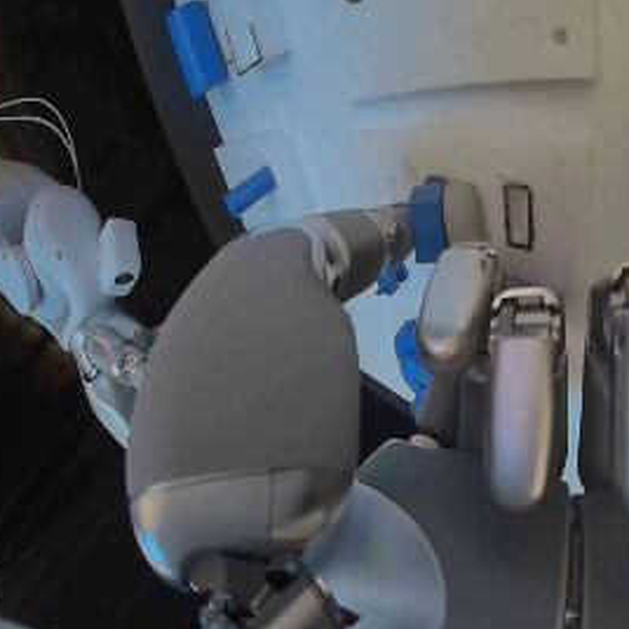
Input: Quick one: how much further out is point (254, 76) than the small blue peg at (433, 217)? [cm]
Output: about 8.4 cm
Input: Let me know the depth of point (264, 163). [cm]
Output: about 23.2 cm
Input: Estimate how far from the lens point (519, 1) is. [cm]
Output: about 5.9 cm
Input: How far does point (606, 264) lie from the point of view of this shot? [cm]
Output: about 8.3 cm
Input: Point (254, 76) from the small blue peg at (433, 217), distance? [cm]
Output: about 15.9 cm
